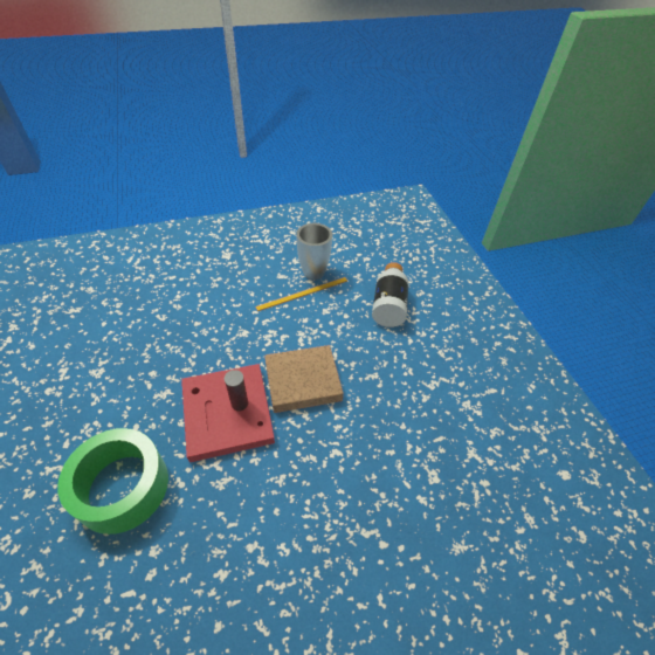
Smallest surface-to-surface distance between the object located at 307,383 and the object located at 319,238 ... 0.15 metres
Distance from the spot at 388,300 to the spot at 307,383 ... 0.18 metres
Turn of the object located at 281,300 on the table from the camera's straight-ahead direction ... 61 degrees
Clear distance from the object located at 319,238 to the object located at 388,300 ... 0.09 metres
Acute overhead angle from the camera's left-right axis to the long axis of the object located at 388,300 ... 80 degrees
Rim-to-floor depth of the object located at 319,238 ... 0.08 metres
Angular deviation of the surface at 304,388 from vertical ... 90 degrees
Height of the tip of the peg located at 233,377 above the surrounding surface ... 0.06 metres
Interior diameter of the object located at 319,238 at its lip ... 0.05 metres
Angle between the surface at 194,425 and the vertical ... 90 degrees
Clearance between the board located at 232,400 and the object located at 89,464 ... 0.03 metres
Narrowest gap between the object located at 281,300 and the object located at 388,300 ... 0.05 metres
